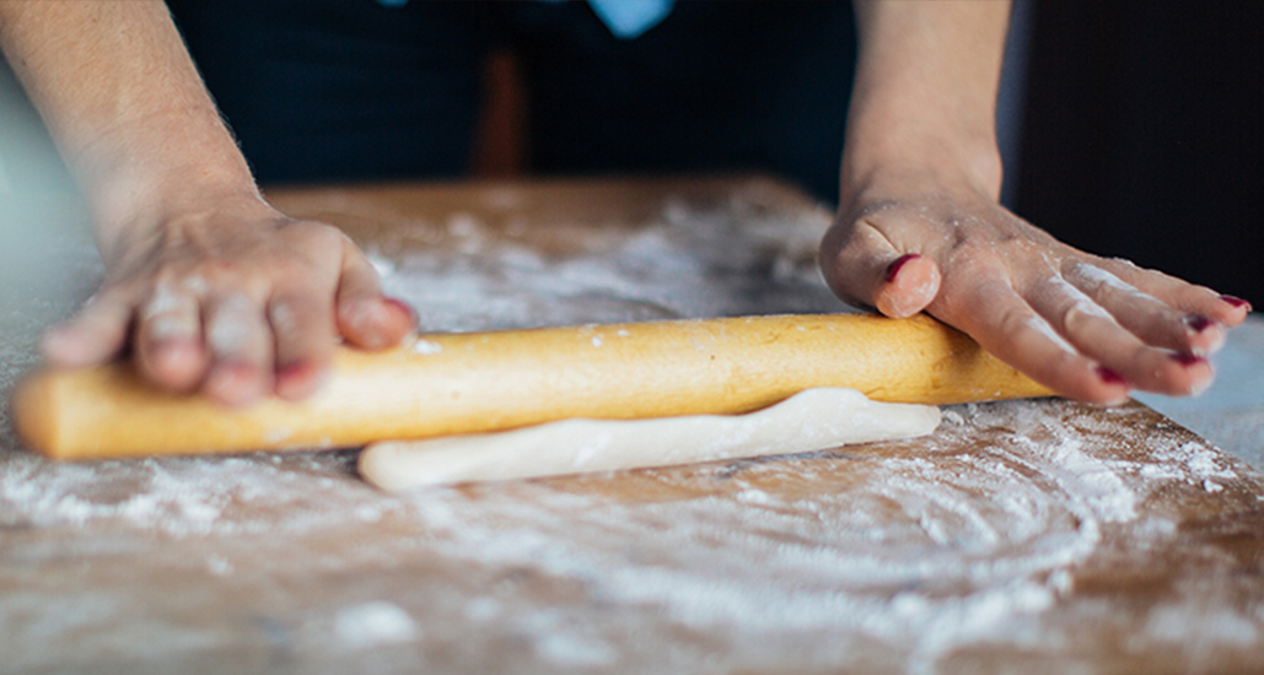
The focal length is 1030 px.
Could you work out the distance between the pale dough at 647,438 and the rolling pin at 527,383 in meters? 0.053
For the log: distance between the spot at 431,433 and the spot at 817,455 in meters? 0.161
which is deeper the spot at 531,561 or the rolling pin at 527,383 rolling pin at 527,383
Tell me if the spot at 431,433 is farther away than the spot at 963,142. No.
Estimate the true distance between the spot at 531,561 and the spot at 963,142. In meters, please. 0.397
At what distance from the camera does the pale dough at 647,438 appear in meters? 0.411
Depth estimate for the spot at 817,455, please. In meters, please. 0.437
